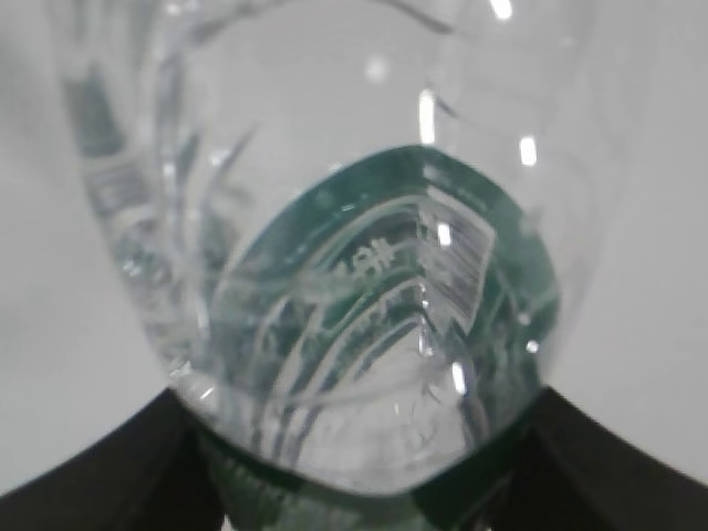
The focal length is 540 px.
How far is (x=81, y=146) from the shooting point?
0.242 meters

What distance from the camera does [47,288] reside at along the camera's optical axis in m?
0.244

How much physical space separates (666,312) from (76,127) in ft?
1.005

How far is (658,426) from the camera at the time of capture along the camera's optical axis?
29.8cm

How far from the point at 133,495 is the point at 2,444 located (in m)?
0.228

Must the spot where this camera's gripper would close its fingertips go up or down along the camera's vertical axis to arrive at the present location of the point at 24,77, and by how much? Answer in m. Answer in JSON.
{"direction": "up", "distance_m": 0.090}

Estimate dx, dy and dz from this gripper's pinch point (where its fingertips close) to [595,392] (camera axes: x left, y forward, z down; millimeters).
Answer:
(-130, 173, 54)

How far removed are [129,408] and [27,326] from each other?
9.1cm

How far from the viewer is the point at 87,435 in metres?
0.286

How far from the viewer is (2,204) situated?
0.712ft

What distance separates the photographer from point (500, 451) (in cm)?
9.5

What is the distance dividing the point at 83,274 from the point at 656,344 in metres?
0.295

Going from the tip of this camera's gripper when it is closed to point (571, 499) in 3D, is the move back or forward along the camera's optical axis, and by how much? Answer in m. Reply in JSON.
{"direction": "back", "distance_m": 0.053}

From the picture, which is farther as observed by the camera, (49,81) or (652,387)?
(652,387)

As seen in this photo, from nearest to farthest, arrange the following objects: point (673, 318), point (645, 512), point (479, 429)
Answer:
point (645, 512) < point (479, 429) < point (673, 318)

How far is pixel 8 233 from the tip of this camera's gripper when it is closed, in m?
0.175

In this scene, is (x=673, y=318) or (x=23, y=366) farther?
(x=673, y=318)

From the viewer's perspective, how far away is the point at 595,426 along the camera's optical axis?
85 mm

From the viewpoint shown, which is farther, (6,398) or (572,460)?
(6,398)

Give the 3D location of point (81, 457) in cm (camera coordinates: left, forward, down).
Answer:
(3.7, 7.4, 2.9)

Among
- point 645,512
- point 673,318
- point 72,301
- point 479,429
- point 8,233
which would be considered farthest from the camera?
point 673,318

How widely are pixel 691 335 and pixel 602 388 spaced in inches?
2.20

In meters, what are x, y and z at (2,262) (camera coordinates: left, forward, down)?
(0.144, 0.223, 0.007)

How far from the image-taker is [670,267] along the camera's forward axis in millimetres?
296

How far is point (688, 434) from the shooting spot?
0.299 meters

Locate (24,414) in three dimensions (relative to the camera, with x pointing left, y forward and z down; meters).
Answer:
(0.151, 0.249, 0.077)
